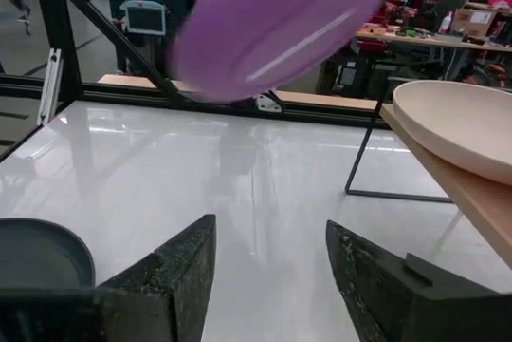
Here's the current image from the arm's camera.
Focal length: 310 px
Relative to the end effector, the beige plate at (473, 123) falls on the right.
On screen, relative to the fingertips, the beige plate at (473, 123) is higher.
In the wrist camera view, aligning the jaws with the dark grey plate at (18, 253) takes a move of 22.8 cm left and 12.5 cm down.
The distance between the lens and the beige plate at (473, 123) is 35.1 cm.
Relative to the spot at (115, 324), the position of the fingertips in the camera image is higher.
